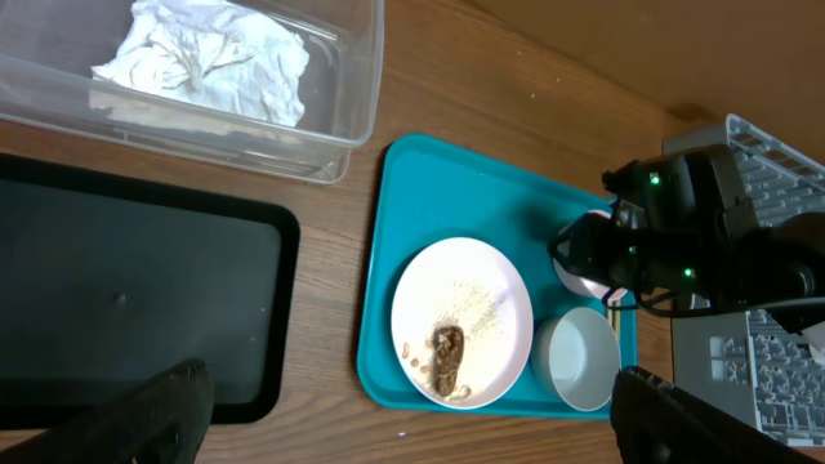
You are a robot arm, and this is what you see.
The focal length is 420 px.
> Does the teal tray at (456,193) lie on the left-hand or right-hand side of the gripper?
right
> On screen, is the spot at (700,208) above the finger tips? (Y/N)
Y
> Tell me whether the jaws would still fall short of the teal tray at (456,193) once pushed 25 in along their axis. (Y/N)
N
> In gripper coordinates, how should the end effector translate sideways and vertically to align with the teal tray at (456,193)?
right 2.1 in and down 4.4 in
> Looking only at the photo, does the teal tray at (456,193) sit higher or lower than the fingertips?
higher
